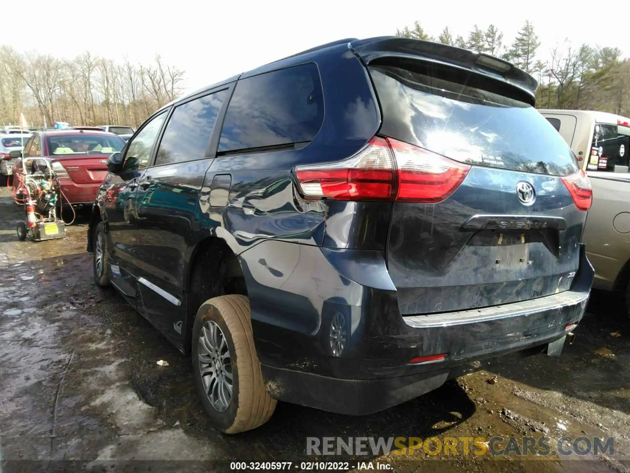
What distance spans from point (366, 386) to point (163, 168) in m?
2.23

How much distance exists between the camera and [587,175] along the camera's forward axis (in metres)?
4.09

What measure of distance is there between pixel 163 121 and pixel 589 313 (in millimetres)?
4400

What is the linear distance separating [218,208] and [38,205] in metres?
6.40

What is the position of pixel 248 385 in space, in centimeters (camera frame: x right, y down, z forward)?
(-32, 71, 213)

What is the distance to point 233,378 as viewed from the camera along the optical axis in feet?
7.16

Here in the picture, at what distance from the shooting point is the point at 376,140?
1750 millimetres

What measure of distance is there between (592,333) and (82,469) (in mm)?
4052

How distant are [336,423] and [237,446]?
568 mm

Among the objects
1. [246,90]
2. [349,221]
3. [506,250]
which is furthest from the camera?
[246,90]

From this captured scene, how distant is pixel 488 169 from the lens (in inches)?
77.3

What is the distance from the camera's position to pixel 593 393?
293cm

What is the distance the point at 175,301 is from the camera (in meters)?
2.85

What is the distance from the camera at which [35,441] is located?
234 cm

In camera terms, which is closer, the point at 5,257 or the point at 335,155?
the point at 335,155

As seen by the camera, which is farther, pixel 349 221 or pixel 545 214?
pixel 545 214

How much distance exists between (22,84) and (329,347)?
55381 mm

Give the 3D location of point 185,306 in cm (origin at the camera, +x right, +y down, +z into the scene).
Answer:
(-80, 44, 275)

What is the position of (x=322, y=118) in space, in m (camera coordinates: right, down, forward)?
(0.03, -0.52, 1.94)

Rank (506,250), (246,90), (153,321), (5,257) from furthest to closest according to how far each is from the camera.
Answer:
1. (5,257)
2. (153,321)
3. (246,90)
4. (506,250)

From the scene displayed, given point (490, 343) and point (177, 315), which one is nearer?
point (490, 343)

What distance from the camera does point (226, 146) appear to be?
2527 millimetres

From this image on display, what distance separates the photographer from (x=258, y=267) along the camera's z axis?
2002 millimetres
